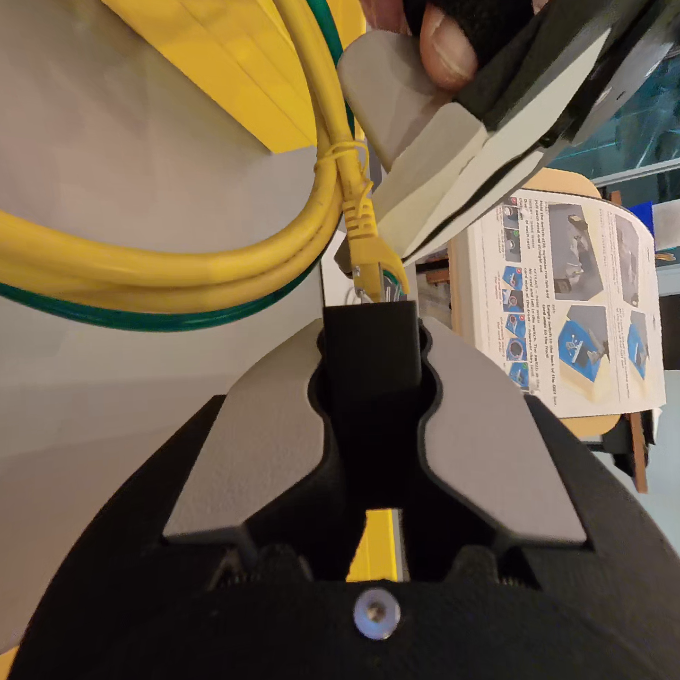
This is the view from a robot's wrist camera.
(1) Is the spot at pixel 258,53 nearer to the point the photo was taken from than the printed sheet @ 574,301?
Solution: yes
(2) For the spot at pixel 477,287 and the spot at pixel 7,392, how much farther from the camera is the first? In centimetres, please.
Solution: About 19.5 centimeters.
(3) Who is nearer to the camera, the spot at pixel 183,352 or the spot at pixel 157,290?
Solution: The spot at pixel 157,290, by the look of it.
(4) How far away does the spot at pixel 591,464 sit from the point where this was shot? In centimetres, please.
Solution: Roughly 7.0 centimeters.
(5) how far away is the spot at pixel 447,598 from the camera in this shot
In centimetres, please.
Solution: Estimated at 4.9 centimeters.
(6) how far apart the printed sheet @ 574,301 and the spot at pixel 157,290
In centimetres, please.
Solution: About 50.5 centimeters, straight-line.
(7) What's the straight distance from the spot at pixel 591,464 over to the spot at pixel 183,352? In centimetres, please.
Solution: That's roughly 28.9 centimeters.
